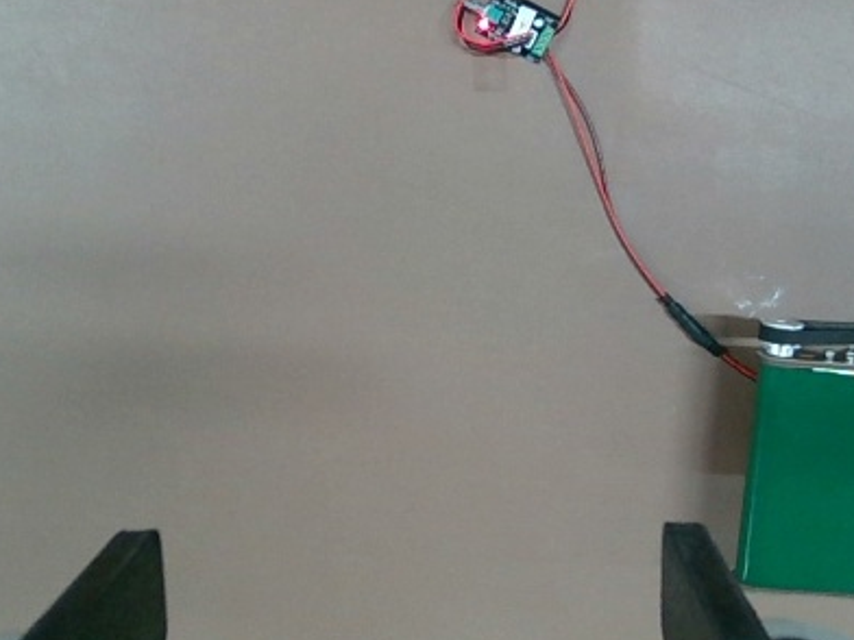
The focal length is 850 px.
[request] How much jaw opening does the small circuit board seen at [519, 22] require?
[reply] 5 centimetres
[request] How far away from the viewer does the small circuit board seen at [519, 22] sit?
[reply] 57 centimetres
